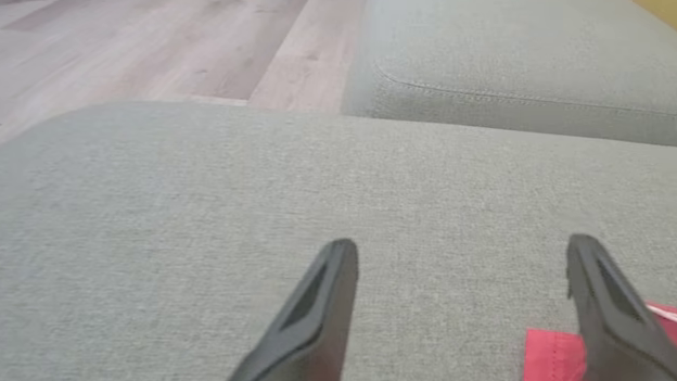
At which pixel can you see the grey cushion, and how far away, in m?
(90, 282), 0.265 m

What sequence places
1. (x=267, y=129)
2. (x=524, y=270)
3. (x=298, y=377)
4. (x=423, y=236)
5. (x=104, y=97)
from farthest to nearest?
(x=104, y=97)
(x=267, y=129)
(x=423, y=236)
(x=524, y=270)
(x=298, y=377)

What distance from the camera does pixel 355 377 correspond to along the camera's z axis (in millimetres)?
210

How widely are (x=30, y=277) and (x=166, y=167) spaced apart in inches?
4.09

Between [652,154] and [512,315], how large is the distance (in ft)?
0.803

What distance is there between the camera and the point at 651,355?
6.6 centimetres

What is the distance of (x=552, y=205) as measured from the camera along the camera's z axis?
0.306 m

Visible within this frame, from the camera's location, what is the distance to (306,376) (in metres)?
0.077

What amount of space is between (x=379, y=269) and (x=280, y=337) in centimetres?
18.2

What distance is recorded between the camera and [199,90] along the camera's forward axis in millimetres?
1361

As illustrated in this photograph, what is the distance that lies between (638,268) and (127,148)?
1.062 feet

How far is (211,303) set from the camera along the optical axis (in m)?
0.248

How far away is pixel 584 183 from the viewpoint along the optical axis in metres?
0.333

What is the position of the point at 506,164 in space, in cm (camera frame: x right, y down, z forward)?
(11.7, -1.9, 36.1)

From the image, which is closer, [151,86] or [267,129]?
[267,129]

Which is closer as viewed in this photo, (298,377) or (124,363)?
(298,377)

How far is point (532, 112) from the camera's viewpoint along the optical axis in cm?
57.7

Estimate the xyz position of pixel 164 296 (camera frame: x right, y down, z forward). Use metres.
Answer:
(-0.075, 0.047, 0.254)
